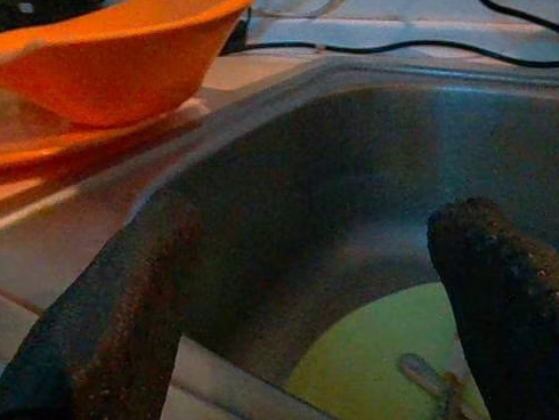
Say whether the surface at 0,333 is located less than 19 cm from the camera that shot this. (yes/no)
yes
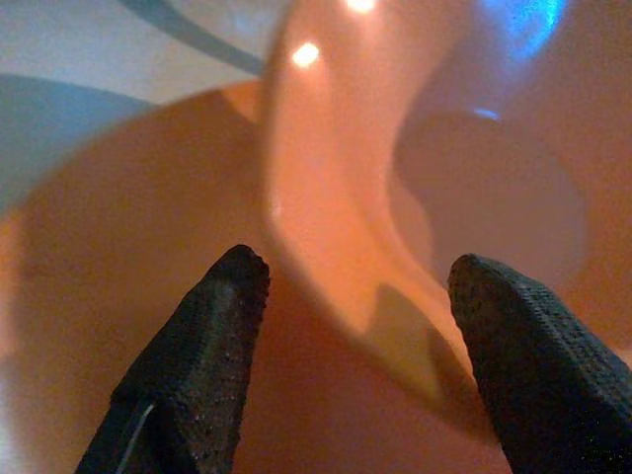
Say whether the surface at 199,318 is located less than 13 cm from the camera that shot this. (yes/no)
yes
